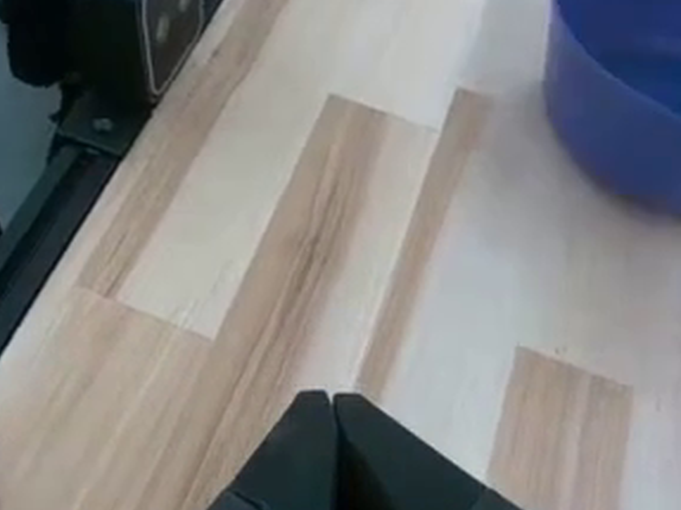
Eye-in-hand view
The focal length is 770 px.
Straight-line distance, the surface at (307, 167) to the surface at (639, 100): 10.4 cm.
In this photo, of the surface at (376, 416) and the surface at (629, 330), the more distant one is the surface at (629, 330).
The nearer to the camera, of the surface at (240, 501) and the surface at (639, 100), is the surface at (240, 501).
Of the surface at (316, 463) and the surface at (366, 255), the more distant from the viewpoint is the surface at (366, 255).
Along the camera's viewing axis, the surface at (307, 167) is 26.4 cm out.
